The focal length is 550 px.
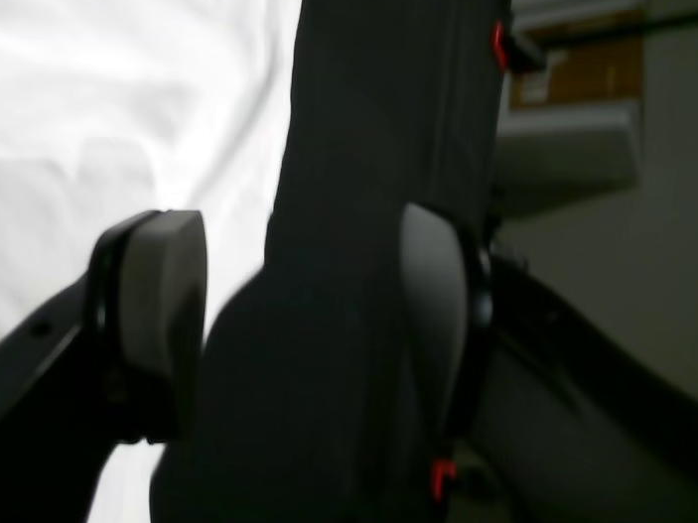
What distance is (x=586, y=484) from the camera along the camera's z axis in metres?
0.065

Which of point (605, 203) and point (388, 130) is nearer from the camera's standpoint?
point (388, 130)

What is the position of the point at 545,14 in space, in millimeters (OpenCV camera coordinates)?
(721, -917, 2051)

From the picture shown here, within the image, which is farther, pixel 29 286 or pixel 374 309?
pixel 374 309

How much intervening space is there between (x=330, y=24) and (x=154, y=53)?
0.151 meters

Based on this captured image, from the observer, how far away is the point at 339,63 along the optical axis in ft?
1.108

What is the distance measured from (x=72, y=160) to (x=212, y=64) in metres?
0.085

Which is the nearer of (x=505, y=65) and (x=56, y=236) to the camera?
(x=56, y=236)

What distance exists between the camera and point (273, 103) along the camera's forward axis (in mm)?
271

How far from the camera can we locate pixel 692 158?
198.6 centimetres

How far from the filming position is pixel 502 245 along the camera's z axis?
2305mm

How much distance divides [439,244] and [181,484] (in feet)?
0.617

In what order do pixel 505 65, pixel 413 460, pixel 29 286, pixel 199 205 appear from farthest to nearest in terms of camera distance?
pixel 505 65 > pixel 413 460 > pixel 199 205 > pixel 29 286

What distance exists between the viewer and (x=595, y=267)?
2.078 m

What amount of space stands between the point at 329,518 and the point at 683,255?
1.956 m

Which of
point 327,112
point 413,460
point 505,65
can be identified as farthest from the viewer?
point 505,65

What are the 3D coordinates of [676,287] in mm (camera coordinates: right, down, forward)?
(1083, 83, 1921)

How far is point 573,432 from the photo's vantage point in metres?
0.067

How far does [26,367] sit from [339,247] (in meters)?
0.283

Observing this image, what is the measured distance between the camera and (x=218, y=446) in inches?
9.85

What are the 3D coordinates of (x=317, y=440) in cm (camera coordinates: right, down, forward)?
(-2.0, 10.6, 32.7)

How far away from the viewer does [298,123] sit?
0.297 meters

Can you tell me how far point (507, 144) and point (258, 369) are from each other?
6.405 ft
